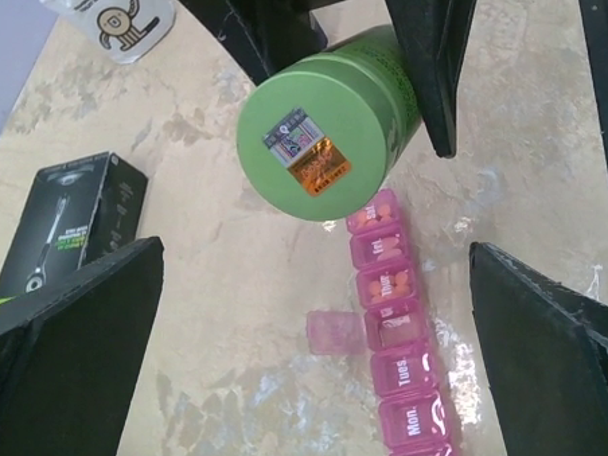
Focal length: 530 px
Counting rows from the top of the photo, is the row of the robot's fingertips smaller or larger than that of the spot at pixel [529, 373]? smaller
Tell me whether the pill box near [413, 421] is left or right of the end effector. right
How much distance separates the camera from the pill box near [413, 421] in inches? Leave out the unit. 11.9
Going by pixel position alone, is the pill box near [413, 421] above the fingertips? no
